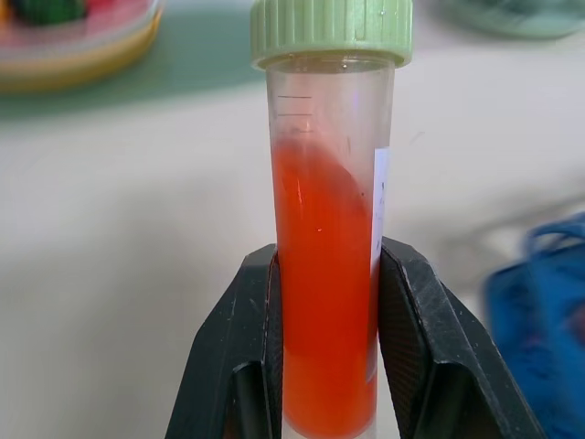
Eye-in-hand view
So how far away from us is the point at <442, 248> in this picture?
Around 21.6 cm.
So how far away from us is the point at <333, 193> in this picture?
Around 7.4 cm.
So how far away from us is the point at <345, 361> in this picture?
Around 8.5 cm.
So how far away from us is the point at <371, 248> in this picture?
Around 7.9 cm.
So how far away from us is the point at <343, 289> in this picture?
Around 7.9 cm.
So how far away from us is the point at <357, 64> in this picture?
Around 6.8 cm.
